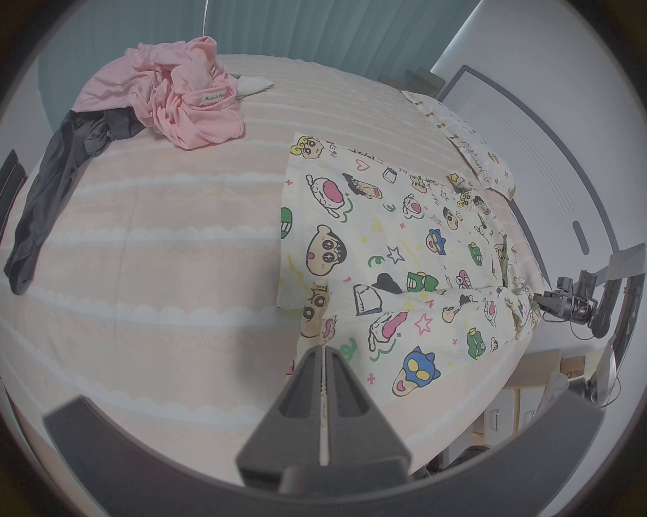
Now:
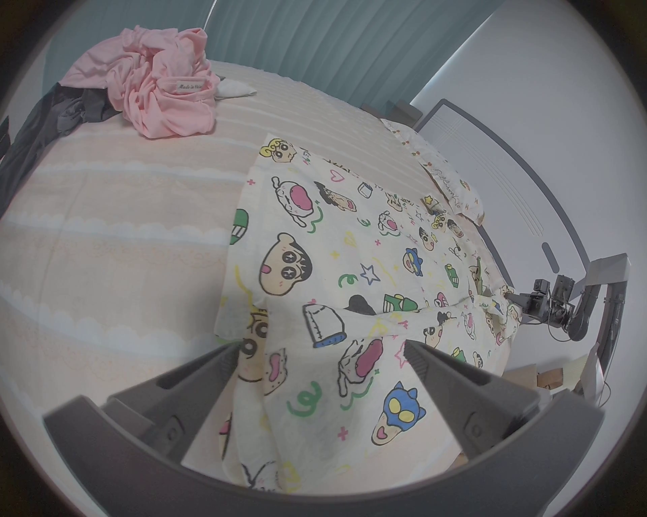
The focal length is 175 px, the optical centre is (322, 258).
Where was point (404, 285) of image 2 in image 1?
[427, 263]
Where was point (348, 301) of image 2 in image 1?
[376, 278]
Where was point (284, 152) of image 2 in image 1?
[312, 149]
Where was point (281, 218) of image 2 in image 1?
[318, 212]
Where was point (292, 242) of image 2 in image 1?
[329, 232]
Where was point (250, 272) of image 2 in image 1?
[299, 259]
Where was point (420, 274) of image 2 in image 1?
[442, 253]
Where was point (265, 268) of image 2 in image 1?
[309, 255]
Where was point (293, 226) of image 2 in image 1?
[328, 218]
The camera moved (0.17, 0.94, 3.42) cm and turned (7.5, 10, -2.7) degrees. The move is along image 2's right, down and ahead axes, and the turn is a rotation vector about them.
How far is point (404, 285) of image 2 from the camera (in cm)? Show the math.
Match in image 1: (427, 263)
Lens distortion: too large to triangulate
Depth by eye ~ 19.1 cm
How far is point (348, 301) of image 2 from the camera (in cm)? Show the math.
Match in image 1: (376, 278)
Lens distortion: small
With the camera's turn undone = (376, 278) rotated by (-7.5, -10, 2.7) degrees = (343, 302)
Shift in x = 343 - 348 = -5 px, too small to triangulate
Depth by eye ~ 14.3 cm
